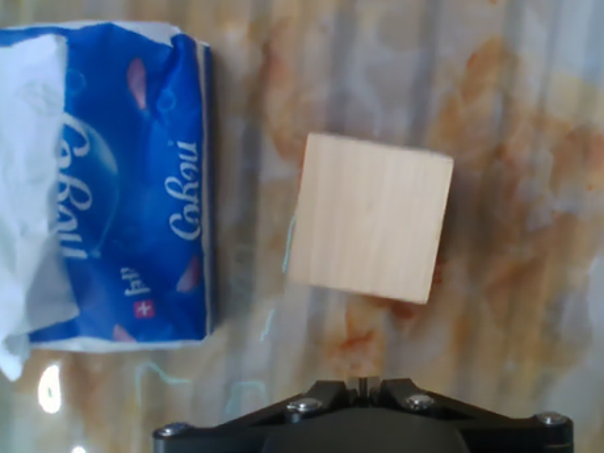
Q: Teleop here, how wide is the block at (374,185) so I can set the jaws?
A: 6 cm
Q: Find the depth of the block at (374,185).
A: 24 cm
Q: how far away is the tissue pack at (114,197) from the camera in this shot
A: 26 cm
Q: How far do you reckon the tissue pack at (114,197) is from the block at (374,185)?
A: 11 cm
